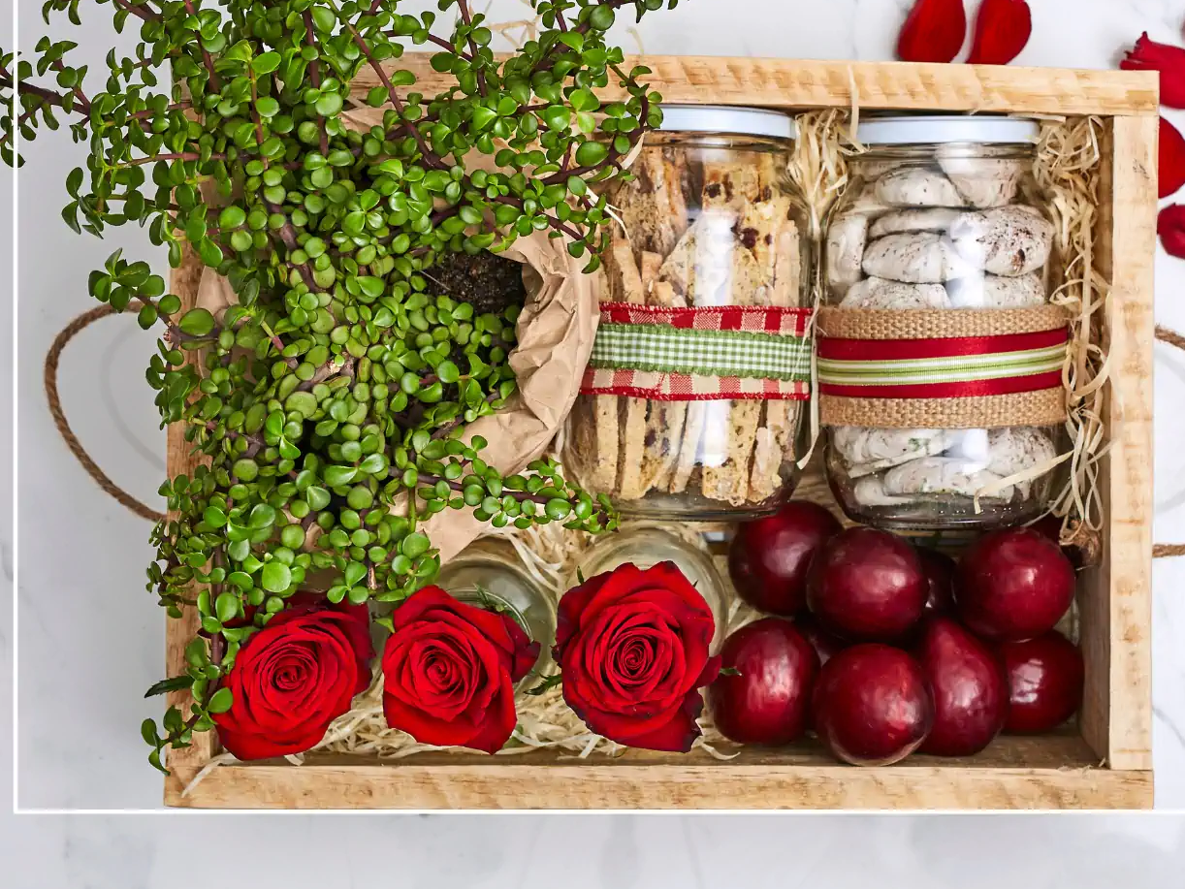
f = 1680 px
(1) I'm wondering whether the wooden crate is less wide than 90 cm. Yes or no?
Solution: yes
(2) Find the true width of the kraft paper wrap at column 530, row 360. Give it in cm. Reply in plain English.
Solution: The width across the kraft paper wrap at column 530, row 360 works out to 15.9 cm.
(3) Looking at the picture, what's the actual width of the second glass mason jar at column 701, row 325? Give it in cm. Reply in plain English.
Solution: The breadth of the second glass mason jar at column 701, row 325 is about 8.4 cm.
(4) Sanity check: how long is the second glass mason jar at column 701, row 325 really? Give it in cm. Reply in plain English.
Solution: The span of the second glass mason jar at column 701, row 325 along its longest direction is 16.9 cm.
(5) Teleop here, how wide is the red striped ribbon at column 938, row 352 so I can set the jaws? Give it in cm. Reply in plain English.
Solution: The breadth of the red striped ribbon at column 938, row 352 is about 2.3 cm.
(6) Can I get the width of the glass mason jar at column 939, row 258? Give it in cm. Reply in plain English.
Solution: The glass mason jar at column 939, row 258 is roughly 9.1 cm across.
